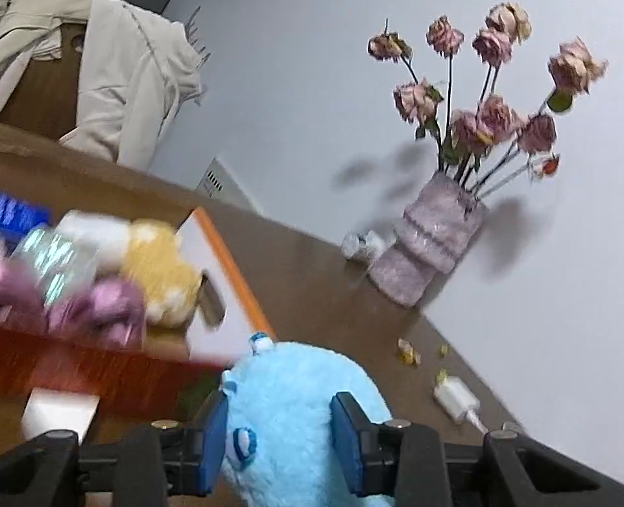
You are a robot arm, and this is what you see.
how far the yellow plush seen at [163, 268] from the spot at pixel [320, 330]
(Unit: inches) Between the yellow plush seen at [163, 268] and the spot at pixel [320, 330], the distance is 10.0in.
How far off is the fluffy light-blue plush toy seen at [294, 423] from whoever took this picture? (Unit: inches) The camera is separated from the fluffy light-blue plush toy seen at [294, 423] by 5.7in.
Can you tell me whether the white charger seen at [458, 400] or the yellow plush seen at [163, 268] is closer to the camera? Measured from the camera, the closer of the white charger seen at [458, 400] and the yellow plush seen at [163, 268] is the yellow plush.
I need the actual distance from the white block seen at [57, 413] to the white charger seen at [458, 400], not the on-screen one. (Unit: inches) The segment joining the white block seen at [57, 413] and the white charger seen at [458, 400] has a length of 19.4in.
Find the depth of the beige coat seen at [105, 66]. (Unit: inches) The beige coat seen at [105, 66] appears at a camera distance of 38.9in.
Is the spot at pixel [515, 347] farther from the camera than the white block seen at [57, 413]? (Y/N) Y
